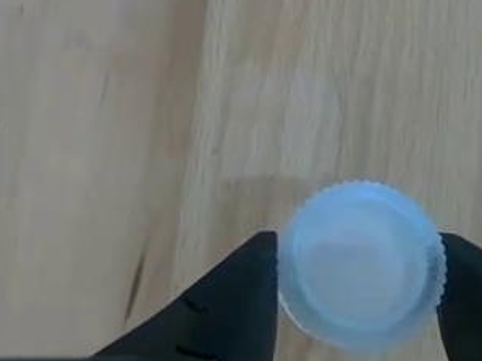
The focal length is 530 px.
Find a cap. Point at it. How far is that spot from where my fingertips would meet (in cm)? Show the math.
Where the fingertips would meet: pixel (358, 261), depth ~ 11.0 cm
Cap: pixel (361, 254), depth ~ 9.9 cm
Ahead = object depth - fingertip depth = 9.9 - 11.0 = -1.1 cm
Right of the fingertips ~ 0.0 cm
Down from the fingertips ~ -0.3 cm
Distance = sqrt(ahead**2 + right**2 + down**2) = sqrt((-1.1)**2 + 0.0**2 + (-0.3)**2) = 1.1 cm
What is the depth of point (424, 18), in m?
0.176
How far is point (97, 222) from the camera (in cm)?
20.1
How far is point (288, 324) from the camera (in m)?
0.162
